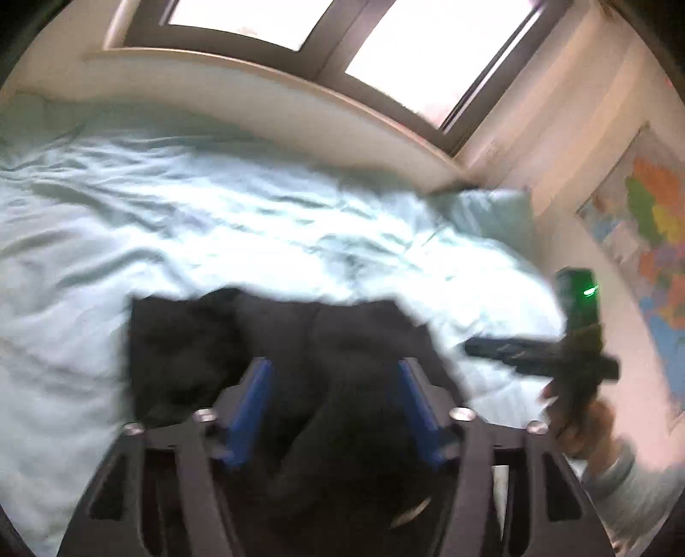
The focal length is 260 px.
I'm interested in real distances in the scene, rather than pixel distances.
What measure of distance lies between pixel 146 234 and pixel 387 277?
0.430 meters

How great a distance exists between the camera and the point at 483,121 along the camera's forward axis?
2.419 feet

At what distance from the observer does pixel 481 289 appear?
0.617 m

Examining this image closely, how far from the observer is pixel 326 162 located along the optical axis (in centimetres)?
63.7

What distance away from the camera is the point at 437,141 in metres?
0.794

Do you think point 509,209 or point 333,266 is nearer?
point 333,266

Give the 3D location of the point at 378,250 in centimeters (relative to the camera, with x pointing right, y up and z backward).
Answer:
(8.5, 8.3, -54.3)

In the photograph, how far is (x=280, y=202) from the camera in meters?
0.471

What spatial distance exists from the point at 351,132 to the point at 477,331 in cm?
59.8

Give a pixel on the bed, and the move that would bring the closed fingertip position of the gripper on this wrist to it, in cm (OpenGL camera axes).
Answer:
(171, 205), offset (-25.0, 16.3, -19.7)

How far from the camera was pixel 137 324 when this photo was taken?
0.682 ft

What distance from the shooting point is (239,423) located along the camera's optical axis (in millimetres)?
73

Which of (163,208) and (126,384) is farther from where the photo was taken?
(163,208)

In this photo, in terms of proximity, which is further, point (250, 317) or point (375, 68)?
point (375, 68)

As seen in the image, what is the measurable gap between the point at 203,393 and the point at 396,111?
2.857ft

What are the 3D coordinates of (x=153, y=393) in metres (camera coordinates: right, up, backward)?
(-0.165, -0.092, -0.181)

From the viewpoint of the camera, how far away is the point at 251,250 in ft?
1.238

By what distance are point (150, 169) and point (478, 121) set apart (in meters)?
1.032

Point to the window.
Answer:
(419, 55)
